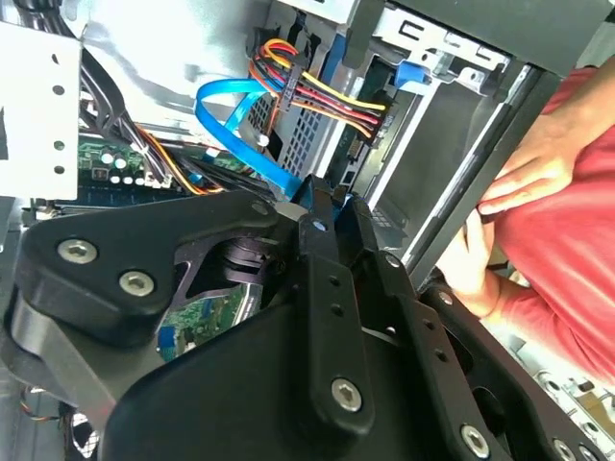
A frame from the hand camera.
Please determine how far apart the spot at pixel (527,212) and the spot at pixel (337,152) are. (Unit: cm) Number only.

61.5

Please determine how far apart the spot at pixel (208,114) and the spot at pixel (139,110) are. (Unit: cm) Number only.

15.7

Please determine how far apart the spot at pixel (18,110) and the spot at pixel (203,155) are. (Unit: cm) Number only.

15.4

